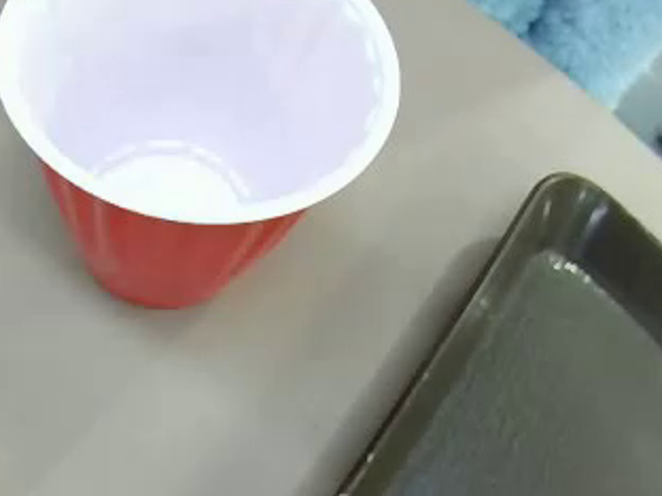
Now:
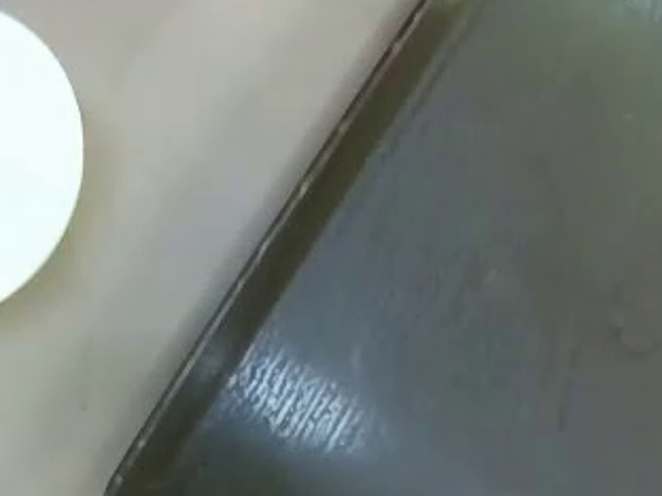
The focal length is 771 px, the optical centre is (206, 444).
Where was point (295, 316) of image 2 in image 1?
out of view
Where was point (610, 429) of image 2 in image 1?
out of view
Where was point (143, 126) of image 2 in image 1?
out of view
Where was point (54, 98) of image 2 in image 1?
out of view
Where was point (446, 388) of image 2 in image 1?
out of view
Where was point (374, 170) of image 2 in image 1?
out of view
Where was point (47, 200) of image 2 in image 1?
out of view
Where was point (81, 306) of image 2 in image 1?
out of view
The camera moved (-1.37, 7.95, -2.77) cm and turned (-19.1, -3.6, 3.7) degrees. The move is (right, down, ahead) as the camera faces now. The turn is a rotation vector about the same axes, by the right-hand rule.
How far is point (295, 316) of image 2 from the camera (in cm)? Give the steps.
Match in image 1: out of view, so can't triangulate
Depth: about 28.5 cm
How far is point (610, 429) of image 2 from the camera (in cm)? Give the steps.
Match in image 1: out of view, so can't triangulate
Depth: about 30.1 cm
